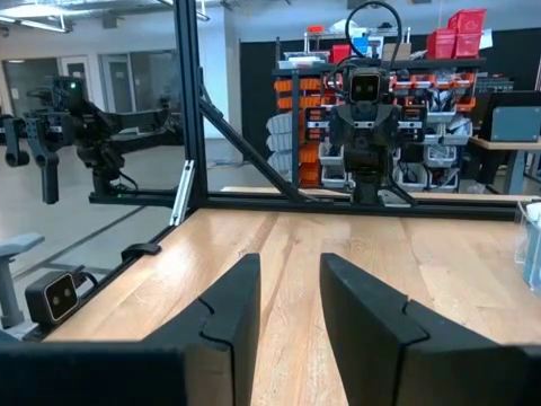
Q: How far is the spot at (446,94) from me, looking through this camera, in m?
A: 2.12
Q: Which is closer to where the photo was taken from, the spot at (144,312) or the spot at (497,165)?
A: spot at (144,312)
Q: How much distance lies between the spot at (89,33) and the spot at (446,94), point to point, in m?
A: 4.38
